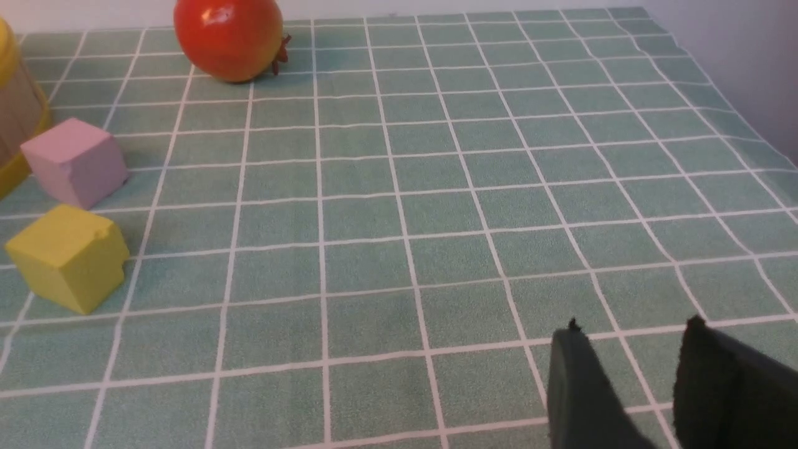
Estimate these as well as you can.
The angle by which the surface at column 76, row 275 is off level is 88 degrees.
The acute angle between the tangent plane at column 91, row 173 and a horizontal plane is 88 degrees.
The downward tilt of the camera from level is 43 degrees.
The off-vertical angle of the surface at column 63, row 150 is 86 degrees.
